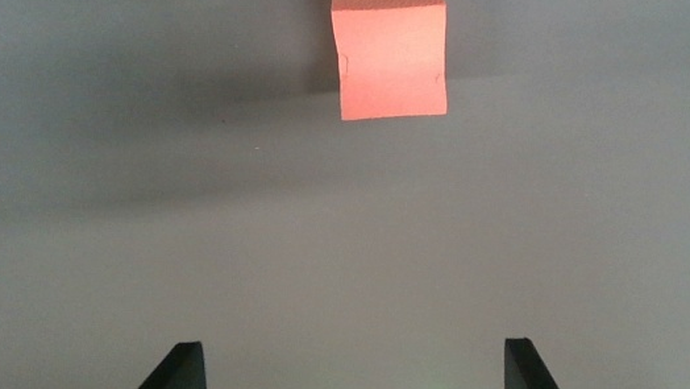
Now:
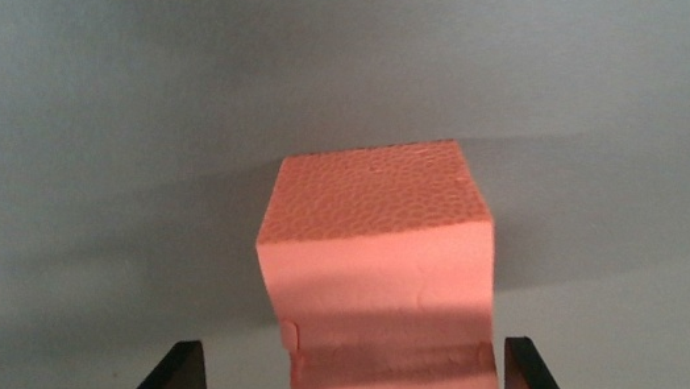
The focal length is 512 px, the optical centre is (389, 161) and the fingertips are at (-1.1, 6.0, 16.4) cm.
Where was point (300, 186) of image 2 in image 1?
out of view
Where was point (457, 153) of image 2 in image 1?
out of view
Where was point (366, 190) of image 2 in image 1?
out of view
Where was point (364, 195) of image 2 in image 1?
out of view
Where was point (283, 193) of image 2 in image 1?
out of view
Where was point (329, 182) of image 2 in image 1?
out of view
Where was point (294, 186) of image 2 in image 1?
out of view
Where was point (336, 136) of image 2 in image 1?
out of view
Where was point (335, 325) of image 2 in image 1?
[367, 59]
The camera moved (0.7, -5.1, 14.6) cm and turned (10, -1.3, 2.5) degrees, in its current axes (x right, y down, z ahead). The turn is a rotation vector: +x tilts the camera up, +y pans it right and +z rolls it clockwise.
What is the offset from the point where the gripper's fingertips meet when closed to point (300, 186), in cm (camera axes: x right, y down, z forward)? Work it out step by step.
In image 1: out of view, so can't triangulate
Estimated depth ~ 15.6 cm
Right of the camera = (x - centre x) * depth / focal length = (300 - 389) * 15.6 / 512 = -2.7 cm
Down from the camera = (y - centre y) * depth / focal length = (186 - 161) * 15.6 / 512 = 0.8 cm
Offset = (right, down, depth) - fingertips = (-2.7, 0.8, 15.6) - (-1.1, 6.0, 16.4) = (-1.6, -5.2, -0.8) cm
Would the fingertips close on that exact spot? no
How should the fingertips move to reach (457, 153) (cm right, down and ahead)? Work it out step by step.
In image 1: out of view, so can't triangulate
Estimated depth ~ 16.8 cm
Right of the camera = (x - centre x) * depth / focal length = (457 - 389) * 16.8 / 512 = 2.2 cm
Down from the camera = (y - centre y) * depth / focal length = (153 - 161) * 16.8 / 512 = -0.3 cm
Offset = (right, down, depth) - fingertips = (2.2, -0.3, 16.8) - (-1.1, 6.0, 16.4) = (3.3, -6.3, 0.4) cm
Would the fingertips close on that exact spot? no
